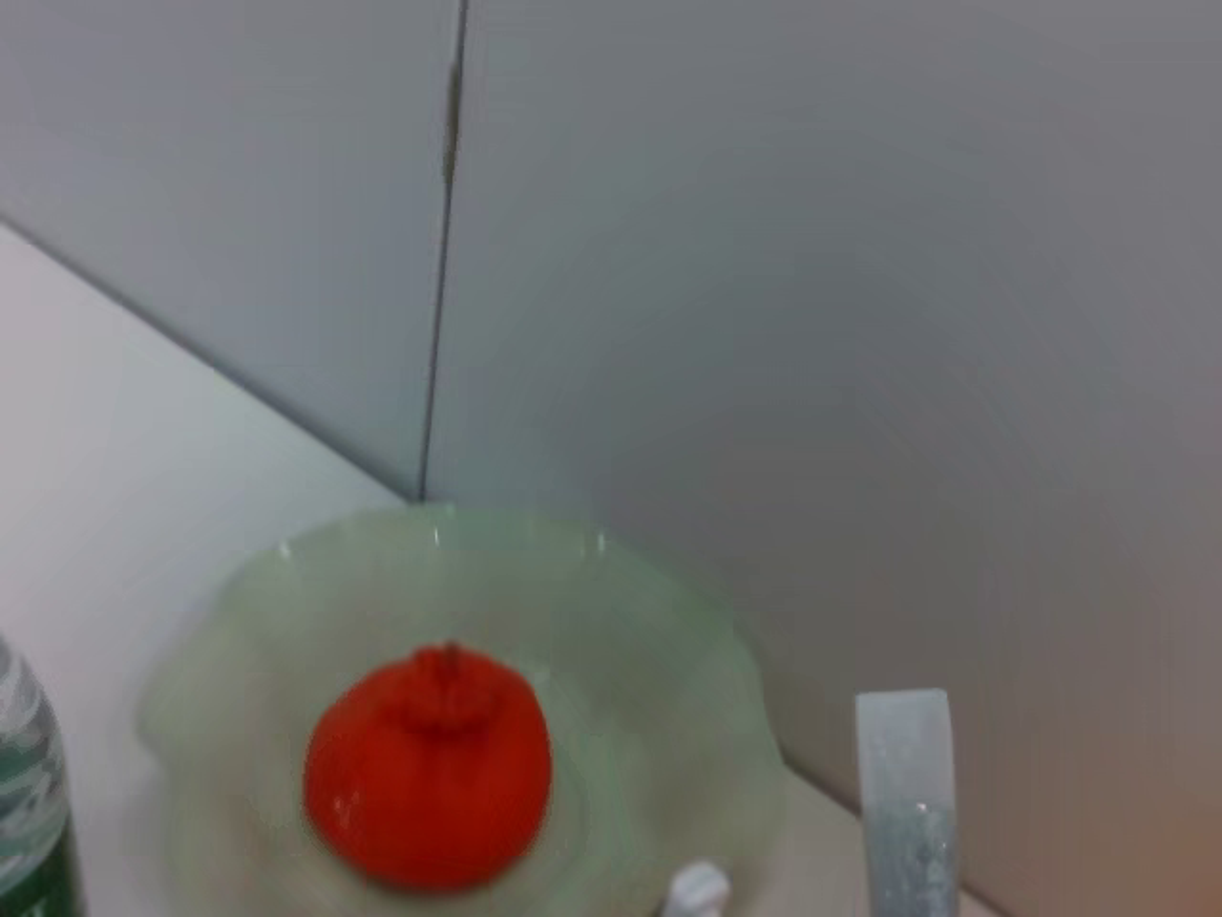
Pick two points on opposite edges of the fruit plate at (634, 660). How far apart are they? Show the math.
Real size ≈ 21.4 cm
Opposite edges: (140, 711), (764, 711)
Size in pixels = 764 - 140 = 624 px
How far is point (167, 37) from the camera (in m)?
0.53
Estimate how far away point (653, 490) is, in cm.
47.4
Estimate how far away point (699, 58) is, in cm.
37.6
